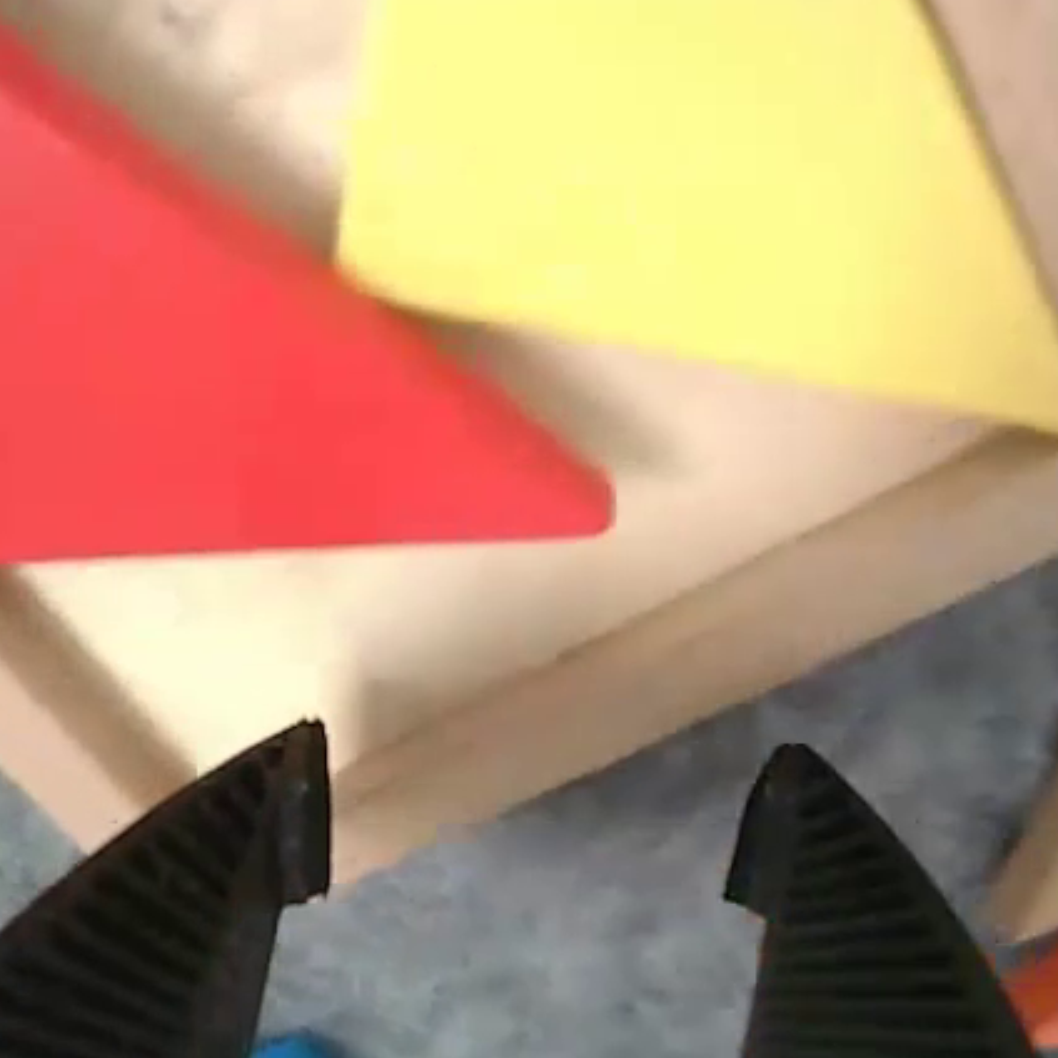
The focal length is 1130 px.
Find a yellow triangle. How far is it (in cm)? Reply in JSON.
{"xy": [697, 185], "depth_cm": 9.5}
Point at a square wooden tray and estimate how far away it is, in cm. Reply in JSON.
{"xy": [799, 600], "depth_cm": 11.3}
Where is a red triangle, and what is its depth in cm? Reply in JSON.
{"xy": [96, 360], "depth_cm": 9.9}
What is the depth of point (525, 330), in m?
0.109
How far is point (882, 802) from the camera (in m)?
0.136
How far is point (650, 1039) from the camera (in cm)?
15.7
